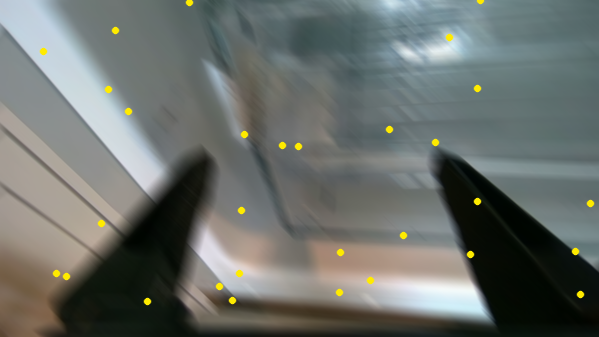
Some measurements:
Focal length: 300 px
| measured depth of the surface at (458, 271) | 20.2 cm |
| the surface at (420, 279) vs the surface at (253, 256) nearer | the surface at (420, 279) |
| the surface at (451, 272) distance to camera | 20.3 cm |
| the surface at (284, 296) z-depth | 24.1 cm |
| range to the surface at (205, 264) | 23.1 cm |
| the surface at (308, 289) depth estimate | 23.7 cm |
